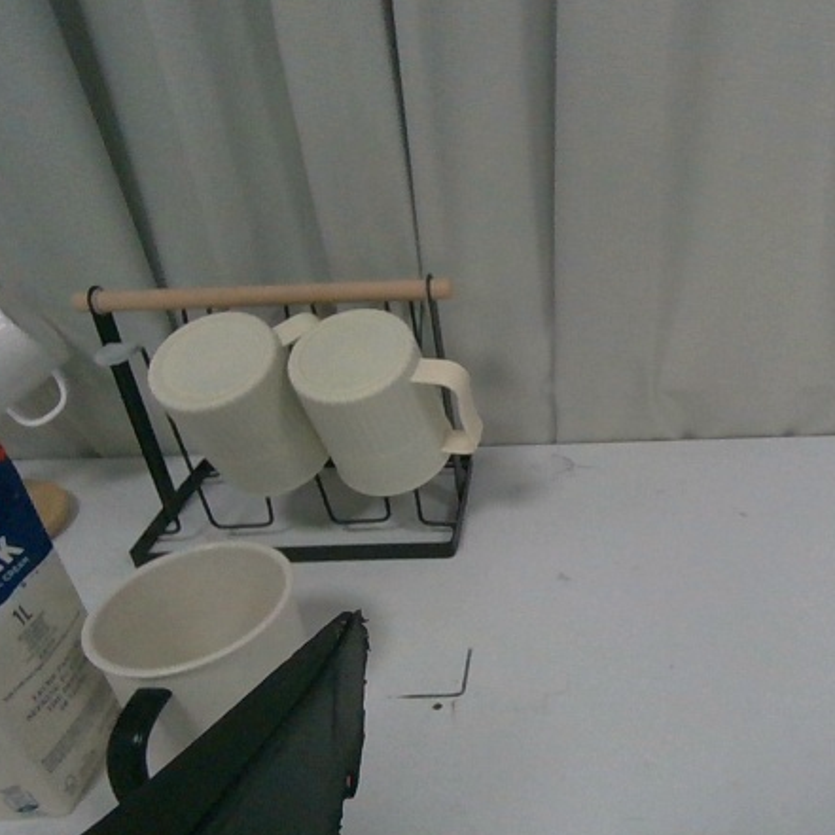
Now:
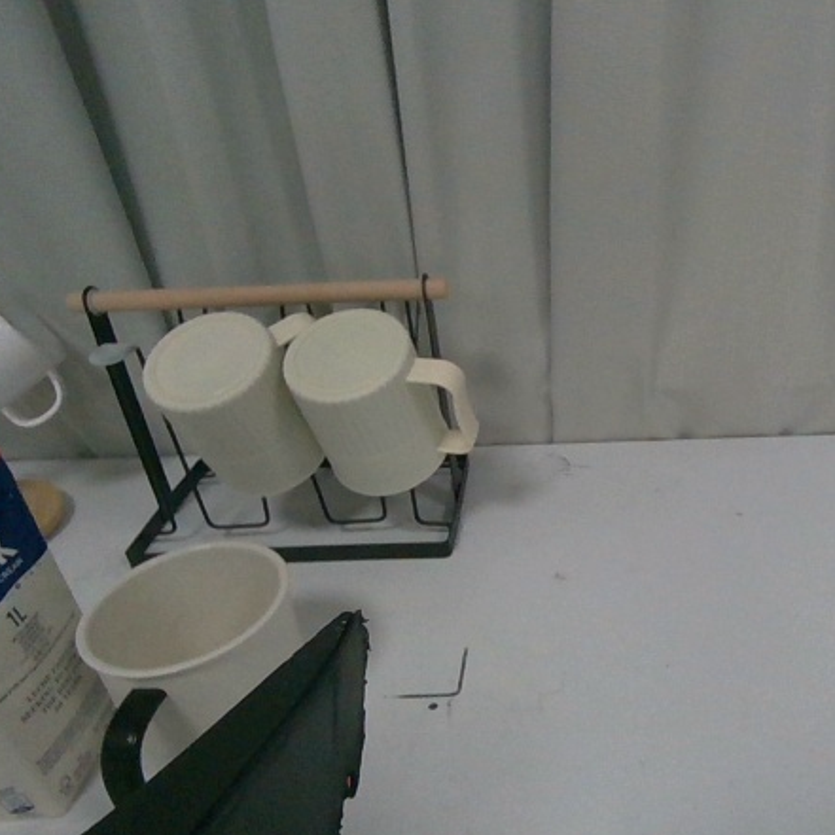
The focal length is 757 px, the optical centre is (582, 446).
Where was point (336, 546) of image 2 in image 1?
[339, 546]
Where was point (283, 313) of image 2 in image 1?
[287, 313]
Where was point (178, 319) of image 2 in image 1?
[183, 319]
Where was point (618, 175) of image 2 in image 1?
[622, 175]
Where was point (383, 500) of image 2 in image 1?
[387, 500]
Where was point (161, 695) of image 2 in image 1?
[167, 695]
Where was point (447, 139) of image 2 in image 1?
[452, 139]
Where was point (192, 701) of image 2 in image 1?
[196, 701]
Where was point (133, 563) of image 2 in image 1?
[137, 562]
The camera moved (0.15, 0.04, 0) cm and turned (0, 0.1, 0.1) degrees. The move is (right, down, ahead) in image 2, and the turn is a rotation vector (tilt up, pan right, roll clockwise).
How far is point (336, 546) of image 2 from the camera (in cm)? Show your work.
Same point in image 1: (339, 546)
Lens distortion: small
With the camera's turn undone = (339, 546) rotated by (0, -0.1, -0.1) degrees = (338, 546)
Shift in x = 338 - 336 = 2 px, too small to triangulate
Depth by eye ≈ 52.3 cm
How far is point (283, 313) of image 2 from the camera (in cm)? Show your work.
Same point in image 1: (287, 313)
Lens distortion: small
With the camera's turn undone = (287, 313) rotated by (0, -0.1, -0.1) degrees = (285, 313)
Shift in x = 285 - 283 = 2 px, too small to triangulate
Depth by eye ≈ 49.4 cm
